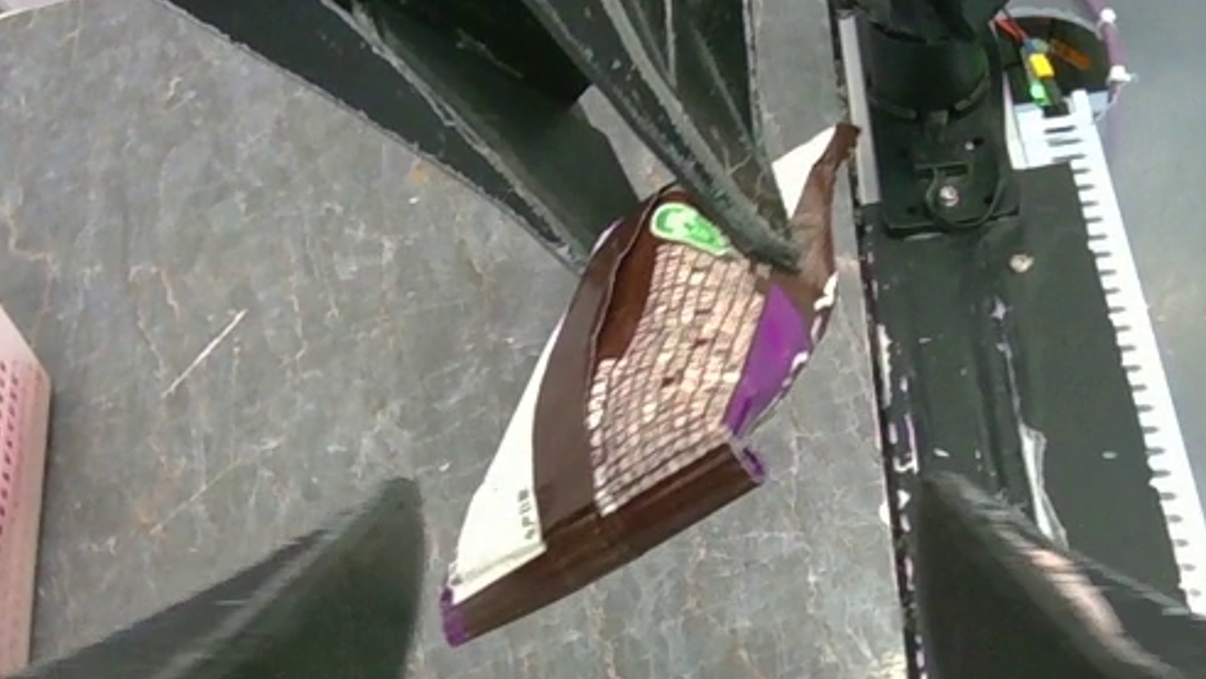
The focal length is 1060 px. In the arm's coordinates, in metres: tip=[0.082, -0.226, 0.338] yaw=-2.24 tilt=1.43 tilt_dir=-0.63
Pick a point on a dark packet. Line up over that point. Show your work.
Dark packet: at (687, 334)
Spot straight below the gripper: (664, 495)
Gap right in the image ≈ 0.007 m
Gap up in the image ≈ 0.018 m
Image right, in the arm's axes = (cos(yaw), sin(yaw)) = (cos(-2.24), sin(-2.24)) = (-0.620, -0.784)
Image up, in the arm's axes = (-sin(yaw), cos(yaw)) = (0.784, -0.620)
Move = gap right * image right + gap up * image up = 0.007 * (-0.620, -0.784) + 0.018 * (0.784, -0.620) = (0.010, -0.017) m
New position = tip + move = (0.082, -0.226) + (0.010, -0.017) = (0.092, -0.243) m
Length of the move = sqrt(0.010^2 + (-0.017)^2) = 0.01972 m
Lined up already (within 0.02 m)? 0.01972 < 0.02, so yes
